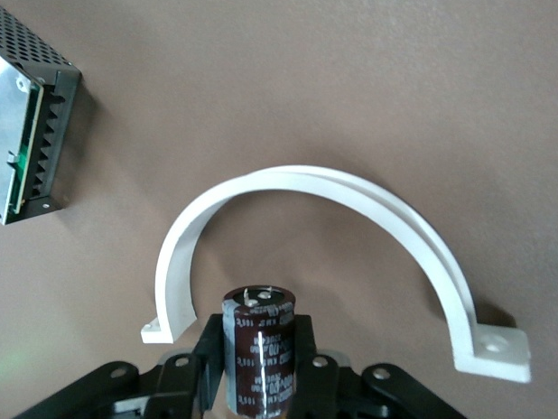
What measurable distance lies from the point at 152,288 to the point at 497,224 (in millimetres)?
200

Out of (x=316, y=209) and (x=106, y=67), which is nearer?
(x=316, y=209)

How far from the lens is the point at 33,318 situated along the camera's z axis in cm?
29.9

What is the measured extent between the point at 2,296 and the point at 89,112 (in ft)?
0.70

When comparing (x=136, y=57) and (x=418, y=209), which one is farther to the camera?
(x=136, y=57)

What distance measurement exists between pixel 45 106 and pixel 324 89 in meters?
0.15

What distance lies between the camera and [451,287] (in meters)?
0.13

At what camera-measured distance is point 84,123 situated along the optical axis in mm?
214

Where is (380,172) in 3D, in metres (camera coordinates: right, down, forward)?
(0.045, -0.016, 0.153)

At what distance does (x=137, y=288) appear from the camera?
23.7 centimetres

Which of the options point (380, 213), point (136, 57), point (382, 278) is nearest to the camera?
point (380, 213)

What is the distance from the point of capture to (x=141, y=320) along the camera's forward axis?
0.24 metres

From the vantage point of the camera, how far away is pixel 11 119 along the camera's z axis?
182 millimetres

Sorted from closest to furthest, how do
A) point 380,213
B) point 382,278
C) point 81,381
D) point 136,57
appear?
point 81,381
point 380,213
point 382,278
point 136,57

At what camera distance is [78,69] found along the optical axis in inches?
8.04

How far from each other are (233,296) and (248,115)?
0.282ft

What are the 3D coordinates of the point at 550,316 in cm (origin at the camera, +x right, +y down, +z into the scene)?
(11.2, 4.4, 14.2)

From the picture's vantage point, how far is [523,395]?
0.15 metres

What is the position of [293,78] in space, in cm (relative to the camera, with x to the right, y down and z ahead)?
(0.7, -5.9, 15.7)

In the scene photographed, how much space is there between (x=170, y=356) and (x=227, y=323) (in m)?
0.02

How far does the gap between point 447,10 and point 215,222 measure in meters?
0.14

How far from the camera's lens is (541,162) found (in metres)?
0.13

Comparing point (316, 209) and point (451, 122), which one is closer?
point (451, 122)
